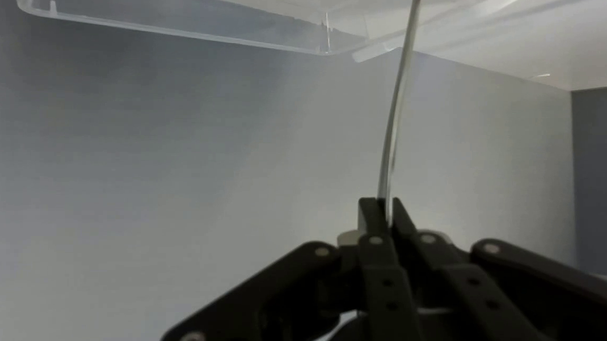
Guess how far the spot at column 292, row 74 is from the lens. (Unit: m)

The depth is 0.636 m.

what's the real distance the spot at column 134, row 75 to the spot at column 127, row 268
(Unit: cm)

Just about 22.4 cm.

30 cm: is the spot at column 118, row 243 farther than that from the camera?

yes

